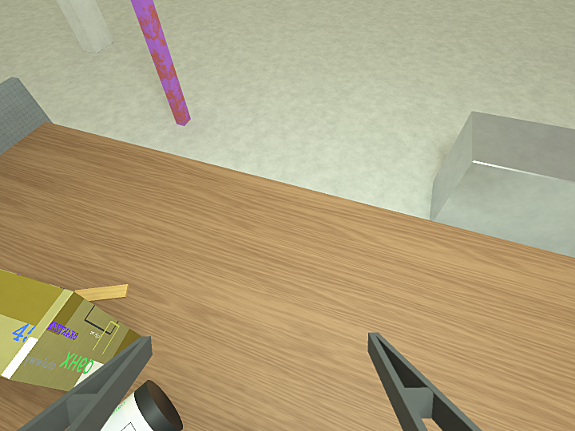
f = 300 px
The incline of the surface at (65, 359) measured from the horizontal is 90 deg.
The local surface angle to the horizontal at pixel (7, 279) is 0 deg.
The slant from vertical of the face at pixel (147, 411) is 85 deg.
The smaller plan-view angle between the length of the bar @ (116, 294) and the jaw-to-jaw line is 6 deg.
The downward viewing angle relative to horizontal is 53 deg.
